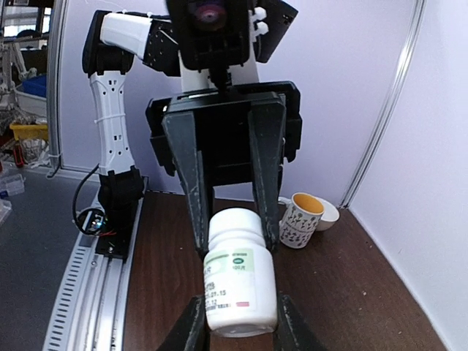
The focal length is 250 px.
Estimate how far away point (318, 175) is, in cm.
82.9
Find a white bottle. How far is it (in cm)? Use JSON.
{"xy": [238, 265], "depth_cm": 8.6}
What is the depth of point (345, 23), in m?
0.578
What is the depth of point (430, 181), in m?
0.563
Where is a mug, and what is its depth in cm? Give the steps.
Position in the image: (304, 210)
Edges: (301, 193), (302, 247)
Span in the image = √((302 − 301)² + (247 − 193)²) = 54 px
Physical span ≈ 13.7 cm
Distance = focal length × physical span / span in the image = 250 × 13.7 / 54 = 63.4 cm
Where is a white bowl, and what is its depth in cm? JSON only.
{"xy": [330, 216], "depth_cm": 66.1}
